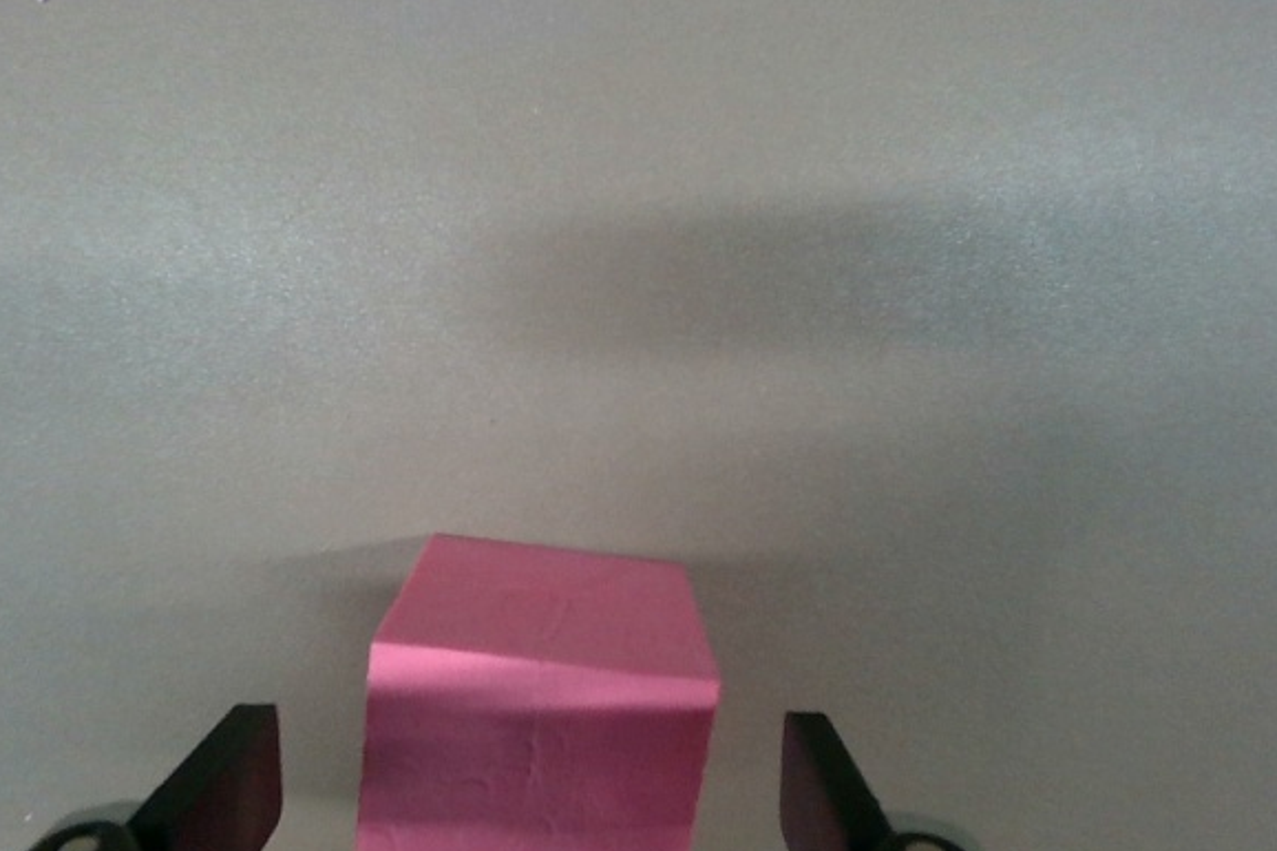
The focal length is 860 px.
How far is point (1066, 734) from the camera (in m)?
0.212
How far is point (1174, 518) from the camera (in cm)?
20.3
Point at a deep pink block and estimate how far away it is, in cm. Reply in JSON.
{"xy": [542, 677], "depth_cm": 14.5}
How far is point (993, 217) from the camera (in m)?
0.190
